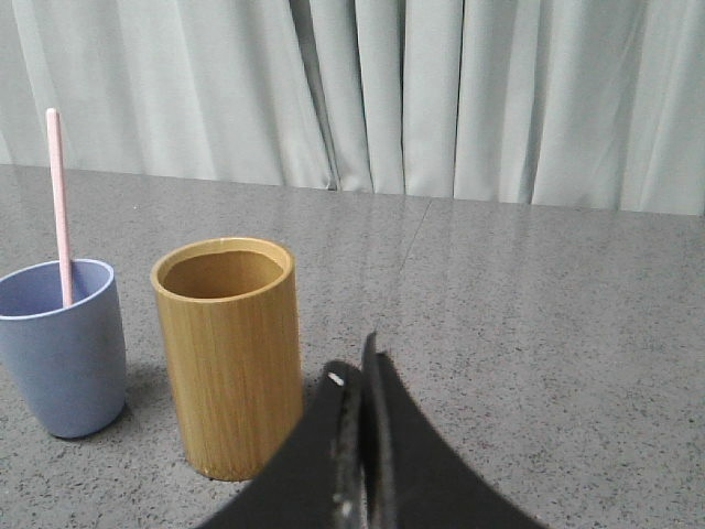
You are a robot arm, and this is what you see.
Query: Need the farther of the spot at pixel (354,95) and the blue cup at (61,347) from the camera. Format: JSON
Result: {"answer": "spot at pixel (354,95)"}
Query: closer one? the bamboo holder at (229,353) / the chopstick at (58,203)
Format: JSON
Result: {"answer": "bamboo holder"}
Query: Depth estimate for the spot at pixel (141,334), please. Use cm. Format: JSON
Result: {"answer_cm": 48.8}
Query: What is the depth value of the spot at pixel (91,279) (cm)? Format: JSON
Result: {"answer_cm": 38.6}
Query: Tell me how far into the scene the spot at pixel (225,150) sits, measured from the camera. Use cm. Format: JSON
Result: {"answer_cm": 86.5}
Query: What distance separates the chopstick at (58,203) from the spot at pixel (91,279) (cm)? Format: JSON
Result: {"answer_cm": 5.8}
